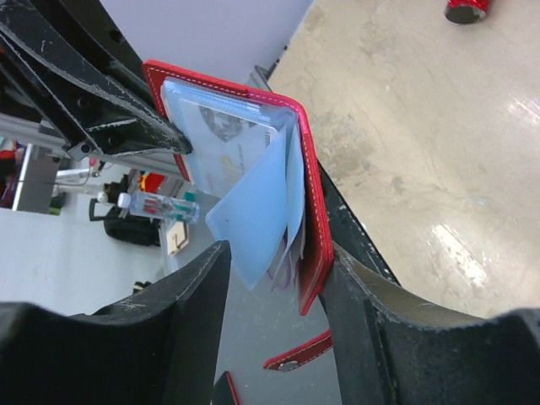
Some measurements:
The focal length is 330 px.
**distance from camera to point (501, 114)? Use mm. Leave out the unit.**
318

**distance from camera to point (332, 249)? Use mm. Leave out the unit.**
124

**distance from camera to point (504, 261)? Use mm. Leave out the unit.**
295

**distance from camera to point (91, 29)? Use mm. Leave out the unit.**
193

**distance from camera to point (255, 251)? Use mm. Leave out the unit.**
172

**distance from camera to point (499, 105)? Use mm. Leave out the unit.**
321

